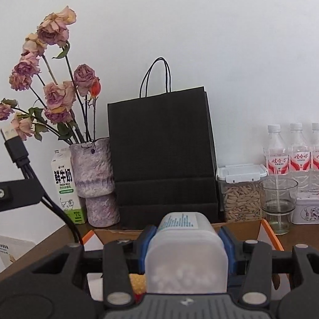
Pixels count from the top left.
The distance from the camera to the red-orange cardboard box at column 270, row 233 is 312 millimeters.
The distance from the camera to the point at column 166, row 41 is 596 millimeters.
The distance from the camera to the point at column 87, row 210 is 642 millimeters.
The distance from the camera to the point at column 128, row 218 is 585 millimeters.
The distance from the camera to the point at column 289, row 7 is 473 millimeters.
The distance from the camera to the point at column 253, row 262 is 71 millimeters.
